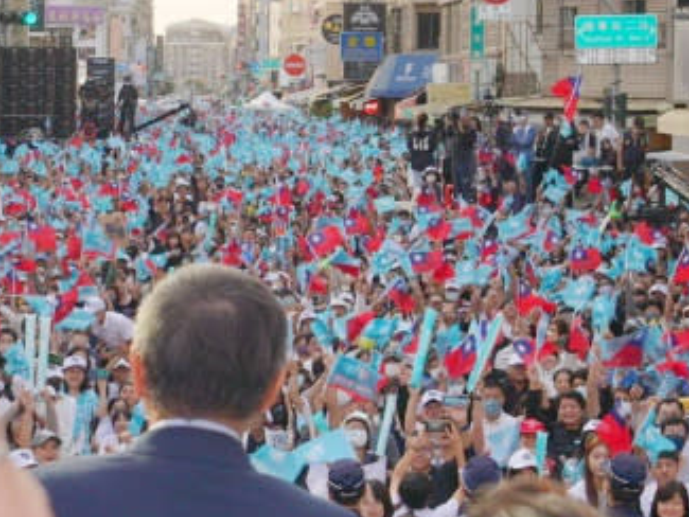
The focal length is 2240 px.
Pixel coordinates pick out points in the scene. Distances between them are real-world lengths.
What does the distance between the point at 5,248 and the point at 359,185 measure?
14327mm

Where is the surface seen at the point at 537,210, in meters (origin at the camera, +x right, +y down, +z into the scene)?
(2.47, -0.61, 28.96)

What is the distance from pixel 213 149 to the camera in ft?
179

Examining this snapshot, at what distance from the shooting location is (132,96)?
62.6 metres

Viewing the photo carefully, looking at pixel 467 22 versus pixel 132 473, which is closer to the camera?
pixel 132 473

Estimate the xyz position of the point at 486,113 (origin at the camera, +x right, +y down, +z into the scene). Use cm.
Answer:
(334, -342, 5316)

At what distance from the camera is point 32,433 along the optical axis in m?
12.8

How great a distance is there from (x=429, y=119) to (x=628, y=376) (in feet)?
170

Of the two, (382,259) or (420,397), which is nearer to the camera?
(420,397)

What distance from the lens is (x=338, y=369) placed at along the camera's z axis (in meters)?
13.2

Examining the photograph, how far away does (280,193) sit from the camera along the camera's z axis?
1219 inches

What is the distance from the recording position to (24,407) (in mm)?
12982

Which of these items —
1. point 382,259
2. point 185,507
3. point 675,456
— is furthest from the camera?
point 382,259

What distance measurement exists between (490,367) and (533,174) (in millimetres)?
18984

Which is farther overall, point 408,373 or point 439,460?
point 408,373

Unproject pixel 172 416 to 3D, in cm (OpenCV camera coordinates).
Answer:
(-27, 25, 352)

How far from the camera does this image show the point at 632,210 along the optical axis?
27.7m

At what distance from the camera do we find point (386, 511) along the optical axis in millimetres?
9654

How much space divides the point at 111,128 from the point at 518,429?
50958 mm

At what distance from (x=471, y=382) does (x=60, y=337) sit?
12.2 ft

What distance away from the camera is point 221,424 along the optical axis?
348 centimetres

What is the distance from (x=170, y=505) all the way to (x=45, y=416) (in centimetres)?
1004

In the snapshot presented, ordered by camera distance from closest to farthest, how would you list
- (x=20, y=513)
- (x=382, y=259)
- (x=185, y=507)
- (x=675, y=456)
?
(x=20, y=513) → (x=185, y=507) → (x=675, y=456) → (x=382, y=259)
